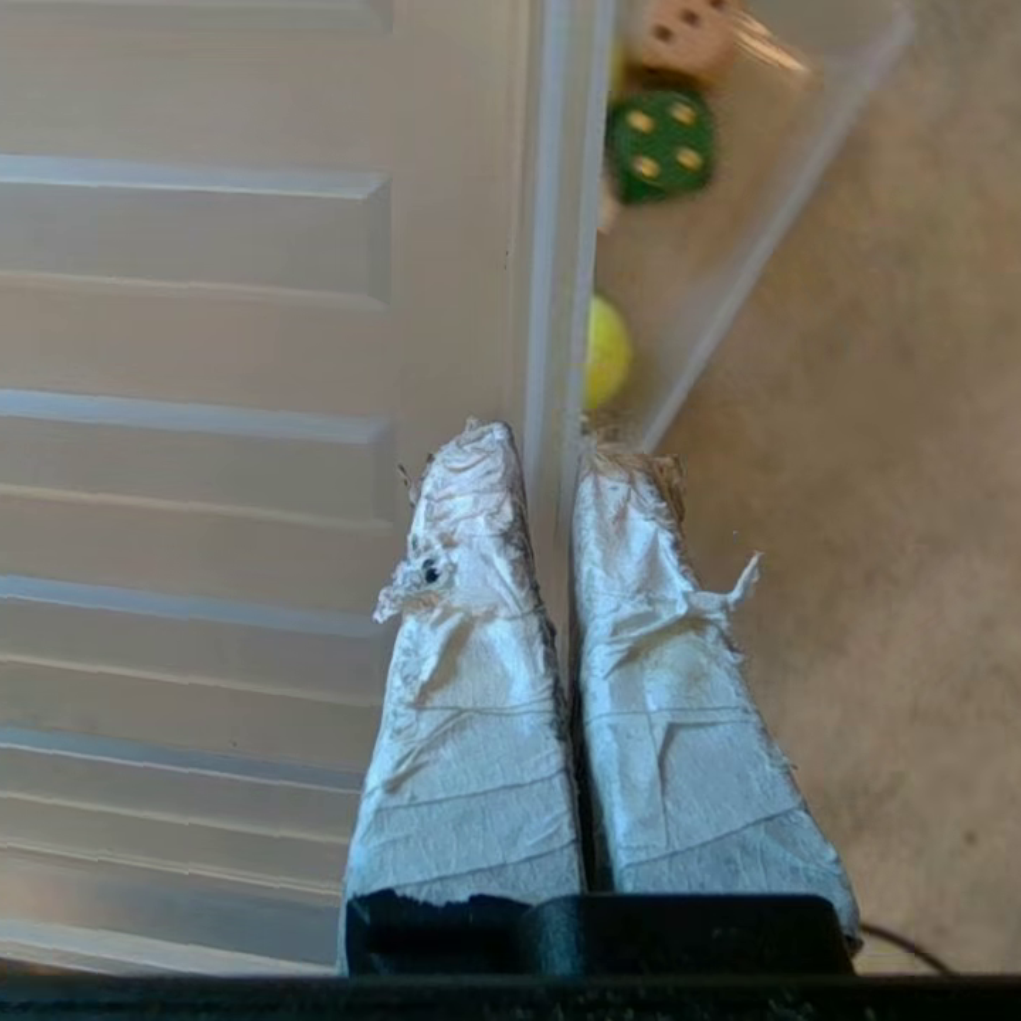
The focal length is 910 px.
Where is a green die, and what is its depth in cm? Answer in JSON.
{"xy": [660, 132], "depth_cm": 45.7}
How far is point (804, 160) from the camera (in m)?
0.449
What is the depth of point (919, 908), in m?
0.594
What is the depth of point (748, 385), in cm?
53.2
